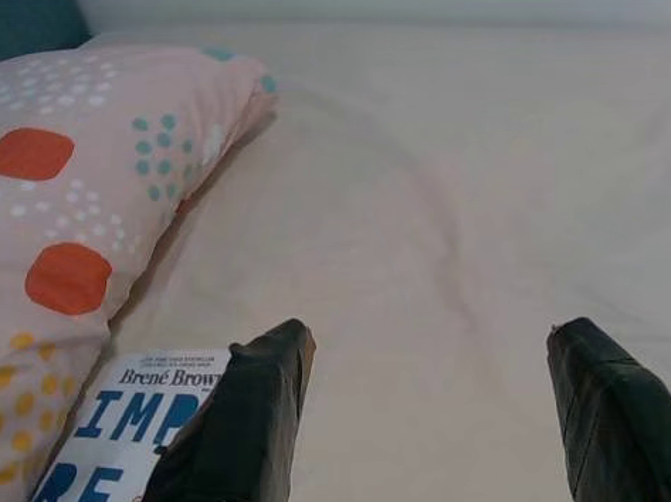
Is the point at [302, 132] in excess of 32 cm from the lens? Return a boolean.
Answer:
true
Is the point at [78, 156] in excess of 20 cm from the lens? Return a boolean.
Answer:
true
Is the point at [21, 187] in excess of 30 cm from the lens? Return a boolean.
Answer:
true
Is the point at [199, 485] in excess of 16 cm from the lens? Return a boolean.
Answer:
false
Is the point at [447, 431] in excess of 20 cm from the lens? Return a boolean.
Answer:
true
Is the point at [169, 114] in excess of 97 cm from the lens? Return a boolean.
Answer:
false
